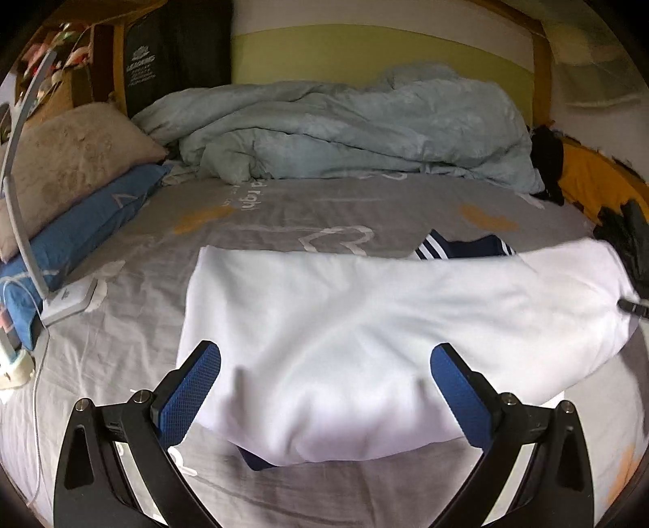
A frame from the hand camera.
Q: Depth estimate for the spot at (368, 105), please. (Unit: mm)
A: 579
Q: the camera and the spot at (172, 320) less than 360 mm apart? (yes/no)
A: Yes
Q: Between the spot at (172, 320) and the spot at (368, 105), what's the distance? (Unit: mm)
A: 686
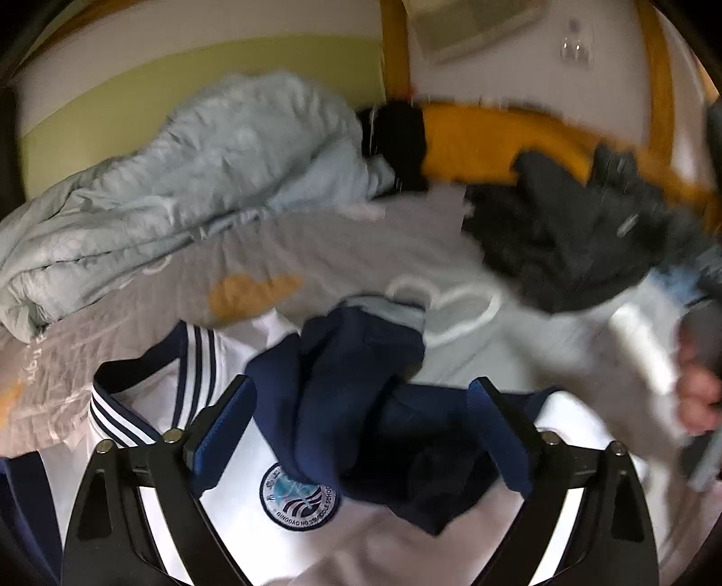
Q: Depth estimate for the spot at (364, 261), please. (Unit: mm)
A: 387
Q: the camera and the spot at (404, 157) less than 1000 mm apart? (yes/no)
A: Yes
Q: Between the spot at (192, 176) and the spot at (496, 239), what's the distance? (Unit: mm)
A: 516
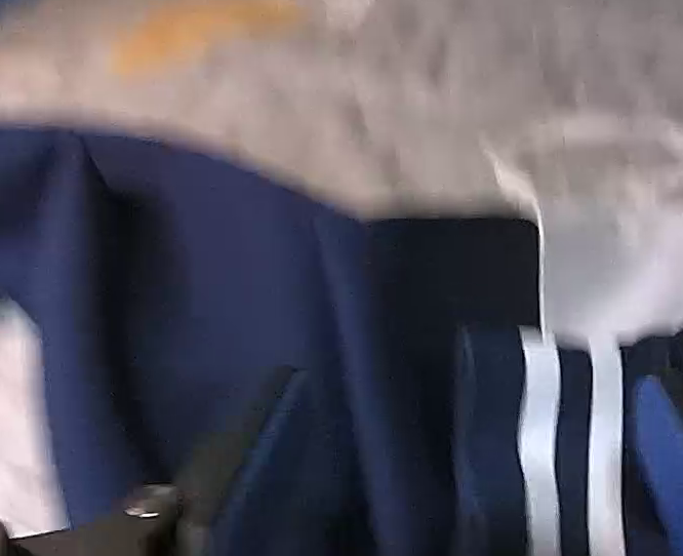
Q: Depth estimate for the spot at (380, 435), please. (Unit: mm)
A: 155
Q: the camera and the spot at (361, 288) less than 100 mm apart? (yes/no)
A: No
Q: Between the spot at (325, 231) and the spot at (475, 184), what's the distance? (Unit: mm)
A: 93
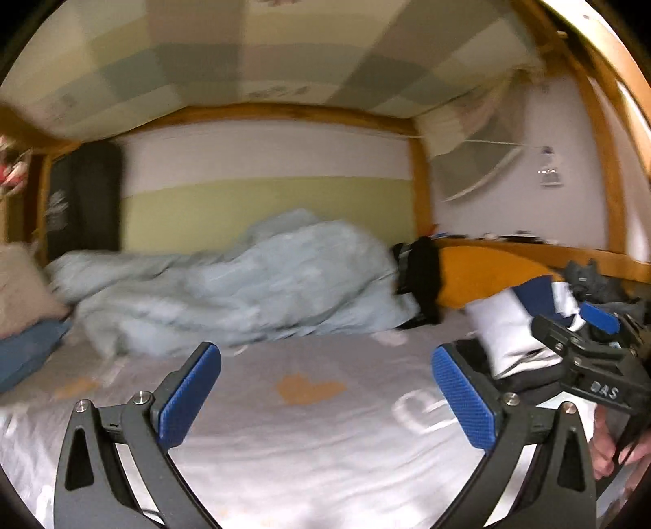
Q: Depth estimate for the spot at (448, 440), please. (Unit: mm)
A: 270
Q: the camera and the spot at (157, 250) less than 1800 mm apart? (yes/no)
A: Yes
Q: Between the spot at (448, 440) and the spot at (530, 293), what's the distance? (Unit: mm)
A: 300
